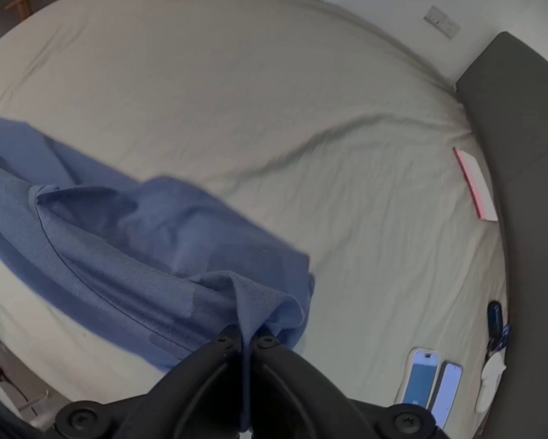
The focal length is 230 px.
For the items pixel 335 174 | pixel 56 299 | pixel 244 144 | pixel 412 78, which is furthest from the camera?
pixel 412 78

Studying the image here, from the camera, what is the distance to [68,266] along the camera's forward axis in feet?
0.528

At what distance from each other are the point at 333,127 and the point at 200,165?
0.226m

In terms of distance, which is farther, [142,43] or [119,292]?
[142,43]

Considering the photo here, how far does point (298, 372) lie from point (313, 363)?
0.604 feet

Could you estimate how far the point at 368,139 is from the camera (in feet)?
1.221

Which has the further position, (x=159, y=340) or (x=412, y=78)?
(x=412, y=78)

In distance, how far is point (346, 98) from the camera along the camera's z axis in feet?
1.326

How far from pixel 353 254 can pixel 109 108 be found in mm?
397

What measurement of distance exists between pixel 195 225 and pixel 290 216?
0.110 meters

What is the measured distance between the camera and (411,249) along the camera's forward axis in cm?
31.1

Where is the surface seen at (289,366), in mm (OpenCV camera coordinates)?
(7, 52, 71)

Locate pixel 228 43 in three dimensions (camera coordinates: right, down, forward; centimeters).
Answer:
(-8.3, -36.8, 38.3)

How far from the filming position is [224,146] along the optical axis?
0.918 feet

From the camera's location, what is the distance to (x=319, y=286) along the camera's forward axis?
24.8 centimetres

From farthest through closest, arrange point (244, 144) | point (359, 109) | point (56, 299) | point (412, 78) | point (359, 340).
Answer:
point (412, 78), point (359, 109), point (244, 144), point (359, 340), point (56, 299)

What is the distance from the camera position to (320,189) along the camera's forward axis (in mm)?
296

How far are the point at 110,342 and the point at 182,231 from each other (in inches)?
5.31

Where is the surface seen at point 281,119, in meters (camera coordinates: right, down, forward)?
(0.014, -0.150, 0.327)

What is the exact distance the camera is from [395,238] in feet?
1.008

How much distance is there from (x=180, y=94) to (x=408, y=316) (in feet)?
1.507

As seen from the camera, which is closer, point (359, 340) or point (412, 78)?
point (359, 340)

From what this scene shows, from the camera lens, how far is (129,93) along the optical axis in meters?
0.272
